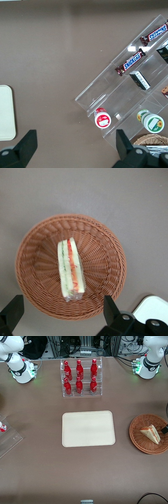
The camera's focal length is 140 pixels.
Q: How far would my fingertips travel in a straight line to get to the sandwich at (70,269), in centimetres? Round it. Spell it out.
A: Fifteen centimetres.
